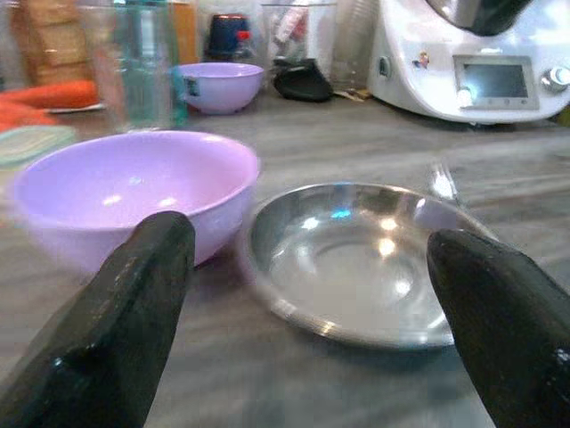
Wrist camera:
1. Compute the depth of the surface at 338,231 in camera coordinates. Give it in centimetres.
26.4 centimetres
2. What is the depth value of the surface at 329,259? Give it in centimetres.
24.3 centimetres
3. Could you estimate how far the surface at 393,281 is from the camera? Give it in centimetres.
22.7 centimetres
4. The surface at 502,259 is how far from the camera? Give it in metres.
0.075 metres
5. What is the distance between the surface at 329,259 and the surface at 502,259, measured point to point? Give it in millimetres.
170 millimetres
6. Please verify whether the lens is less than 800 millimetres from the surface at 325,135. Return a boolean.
True
